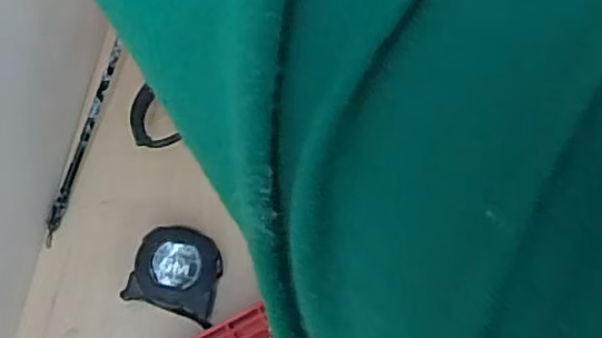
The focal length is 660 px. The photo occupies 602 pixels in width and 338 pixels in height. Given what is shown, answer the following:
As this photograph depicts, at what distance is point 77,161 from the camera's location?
1.840ft

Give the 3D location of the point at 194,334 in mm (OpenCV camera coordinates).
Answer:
(-83, 128, 517)

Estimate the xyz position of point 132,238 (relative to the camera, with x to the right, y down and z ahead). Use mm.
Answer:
(-143, 59, 560)

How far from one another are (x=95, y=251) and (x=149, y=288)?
0.229 feet

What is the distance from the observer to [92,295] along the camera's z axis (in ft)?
1.753

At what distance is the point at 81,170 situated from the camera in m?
0.563

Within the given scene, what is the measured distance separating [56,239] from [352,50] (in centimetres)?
51.2

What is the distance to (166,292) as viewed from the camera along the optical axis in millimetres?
510

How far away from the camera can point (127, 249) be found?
554 mm

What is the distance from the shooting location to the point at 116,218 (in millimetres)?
562

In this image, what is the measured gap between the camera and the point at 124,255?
0.551m

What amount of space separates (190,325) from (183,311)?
0.015m

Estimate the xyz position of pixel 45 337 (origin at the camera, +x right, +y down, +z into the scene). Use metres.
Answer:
(-0.199, 0.130, 0.516)

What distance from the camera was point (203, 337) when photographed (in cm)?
51.4

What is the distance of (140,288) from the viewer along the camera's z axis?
1.664 feet
